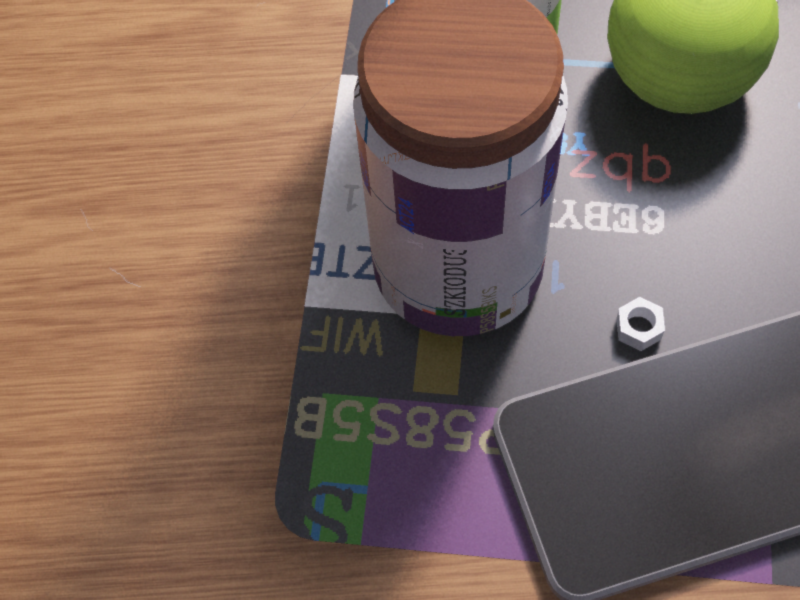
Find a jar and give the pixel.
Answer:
(459, 157)

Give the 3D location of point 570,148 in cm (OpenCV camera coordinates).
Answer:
(7.0, -6.2, 49.0)

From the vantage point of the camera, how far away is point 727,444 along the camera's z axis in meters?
0.422

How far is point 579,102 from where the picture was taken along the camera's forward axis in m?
0.500

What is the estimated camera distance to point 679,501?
0.414 m

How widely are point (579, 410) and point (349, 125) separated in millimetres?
157

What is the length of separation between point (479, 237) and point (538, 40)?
65 mm

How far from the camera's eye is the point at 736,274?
46.1 centimetres

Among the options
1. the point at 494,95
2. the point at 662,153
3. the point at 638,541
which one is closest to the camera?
the point at 494,95

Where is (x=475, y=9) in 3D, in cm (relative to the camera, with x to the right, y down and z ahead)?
(2.3, -8.7, 36.0)

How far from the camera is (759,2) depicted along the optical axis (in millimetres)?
450

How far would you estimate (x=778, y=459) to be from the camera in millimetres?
419

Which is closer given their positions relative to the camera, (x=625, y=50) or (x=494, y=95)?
(x=494, y=95)

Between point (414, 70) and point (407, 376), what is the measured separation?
13.6cm

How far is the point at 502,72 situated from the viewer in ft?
1.144

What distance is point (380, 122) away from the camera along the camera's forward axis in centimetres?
34.8

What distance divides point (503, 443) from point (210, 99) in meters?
0.198

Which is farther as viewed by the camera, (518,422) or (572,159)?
(572,159)
